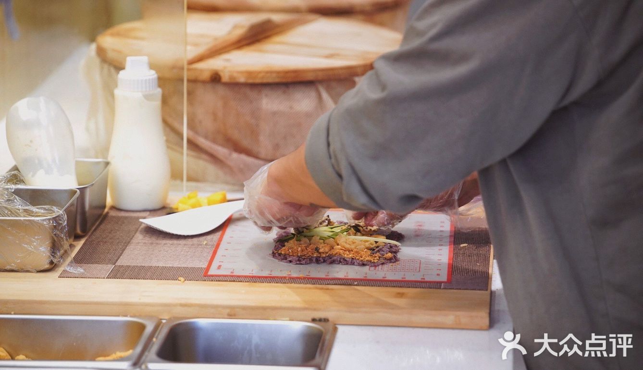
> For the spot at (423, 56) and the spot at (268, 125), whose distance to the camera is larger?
spot at (268, 125)
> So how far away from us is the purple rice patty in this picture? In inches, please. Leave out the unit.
45.6
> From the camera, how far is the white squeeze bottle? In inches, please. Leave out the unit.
49.5
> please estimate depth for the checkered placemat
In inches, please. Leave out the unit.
46.2
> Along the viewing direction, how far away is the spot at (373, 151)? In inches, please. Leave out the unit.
36.5
